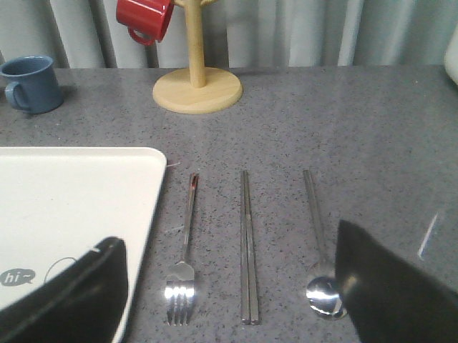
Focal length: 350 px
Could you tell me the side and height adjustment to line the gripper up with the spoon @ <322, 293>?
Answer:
78 mm right, 140 mm down
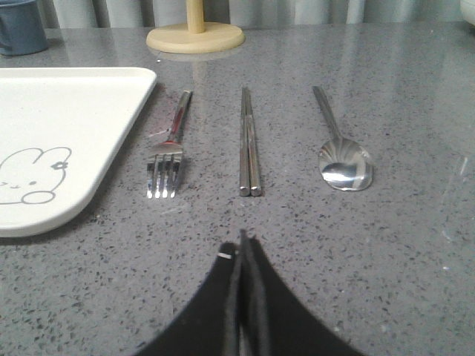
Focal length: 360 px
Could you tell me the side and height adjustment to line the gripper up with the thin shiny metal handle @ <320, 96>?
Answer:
81 mm right, 11 mm up
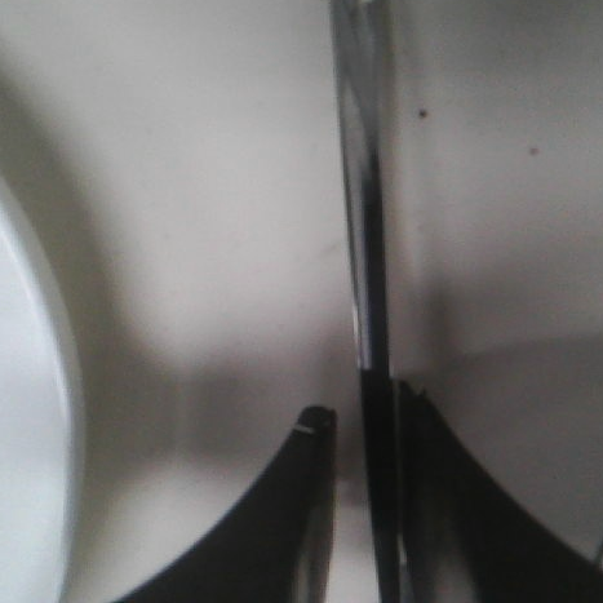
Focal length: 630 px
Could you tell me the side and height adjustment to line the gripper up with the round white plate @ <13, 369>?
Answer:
72 mm left, 9 mm up
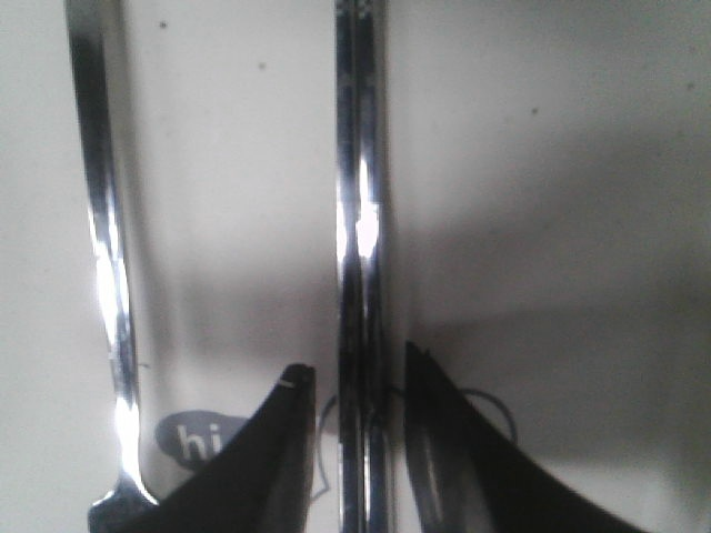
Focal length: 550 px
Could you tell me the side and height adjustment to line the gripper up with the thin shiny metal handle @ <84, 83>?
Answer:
60 mm left, 63 mm up
